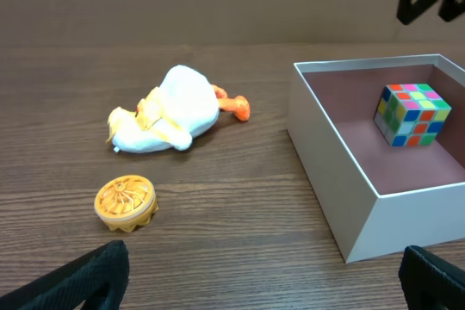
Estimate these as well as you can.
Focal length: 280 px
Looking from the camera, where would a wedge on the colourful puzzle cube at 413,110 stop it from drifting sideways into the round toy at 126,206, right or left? Left
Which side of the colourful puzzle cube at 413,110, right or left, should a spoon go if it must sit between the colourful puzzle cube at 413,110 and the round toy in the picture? Left
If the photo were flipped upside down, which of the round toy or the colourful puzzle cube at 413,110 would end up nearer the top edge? The round toy
